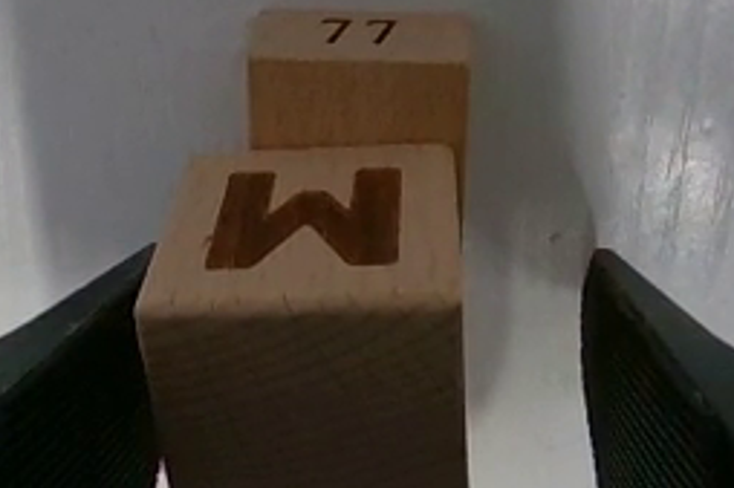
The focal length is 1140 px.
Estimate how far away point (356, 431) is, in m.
0.109
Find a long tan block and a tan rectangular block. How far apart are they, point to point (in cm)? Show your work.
Long tan block: at (339, 76), depth: about 12.4 cm
Tan rectangular block: at (299, 307), depth: about 10.3 cm
Difference across the image: about 2.2 cm
Depth difference = 12.4 - 10.3 = 2.1 cm
Distance = sqrt(difference across the image^2 + depth difference^2) = sqrt(2.2^2 + 2.1^2) = 3.0 cm
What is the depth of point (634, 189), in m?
0.147
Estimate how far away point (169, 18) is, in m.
0.135
